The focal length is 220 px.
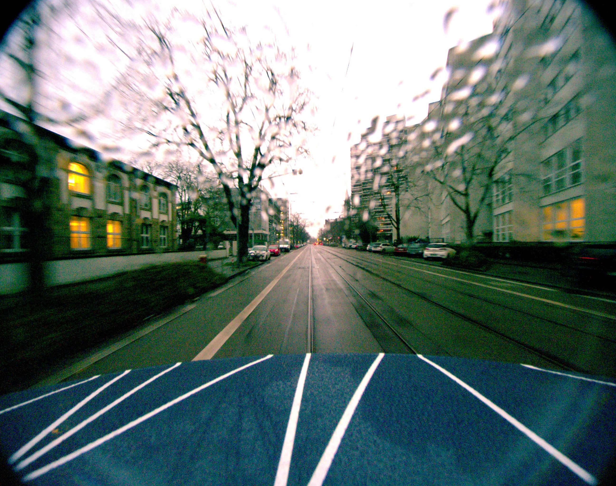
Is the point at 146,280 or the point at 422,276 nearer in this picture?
the point at 146,280

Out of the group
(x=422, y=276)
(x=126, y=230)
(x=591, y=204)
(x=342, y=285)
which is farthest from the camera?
(x=126, y=230)

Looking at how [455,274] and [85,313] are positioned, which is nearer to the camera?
[85,313]

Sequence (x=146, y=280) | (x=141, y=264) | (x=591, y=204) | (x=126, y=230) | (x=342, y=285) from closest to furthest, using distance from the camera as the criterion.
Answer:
1. (x=146, y=280)
2. (x=342, y=285)
3. (x=141, y=264)
4. (x=591, y=204)
5. (x=126, y=230)

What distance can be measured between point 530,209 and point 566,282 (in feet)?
45.9

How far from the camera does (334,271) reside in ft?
41.0

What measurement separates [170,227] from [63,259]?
1041cm

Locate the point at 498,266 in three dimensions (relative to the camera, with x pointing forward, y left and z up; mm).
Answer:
(14236, -12458, -1379)

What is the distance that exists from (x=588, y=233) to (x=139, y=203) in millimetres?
32717

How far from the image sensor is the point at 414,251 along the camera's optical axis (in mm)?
21002

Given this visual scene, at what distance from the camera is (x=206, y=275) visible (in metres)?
8.92

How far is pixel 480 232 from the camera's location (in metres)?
26.0

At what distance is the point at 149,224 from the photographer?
20.1 meters

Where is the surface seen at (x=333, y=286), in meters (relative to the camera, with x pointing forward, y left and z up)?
(8.44, -0.93, -1.59)

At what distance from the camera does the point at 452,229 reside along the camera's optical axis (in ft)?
89.6

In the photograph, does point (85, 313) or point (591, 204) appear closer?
point (85, 313)

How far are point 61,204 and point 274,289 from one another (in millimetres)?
14907

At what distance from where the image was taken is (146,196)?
66.3 ft

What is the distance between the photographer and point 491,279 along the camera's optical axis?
31.7 ft

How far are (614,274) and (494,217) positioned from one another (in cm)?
2106

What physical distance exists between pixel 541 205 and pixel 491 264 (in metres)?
9.37

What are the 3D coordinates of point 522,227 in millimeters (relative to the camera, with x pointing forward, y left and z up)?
(18739, -18511, 1532)

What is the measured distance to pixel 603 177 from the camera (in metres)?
13.0
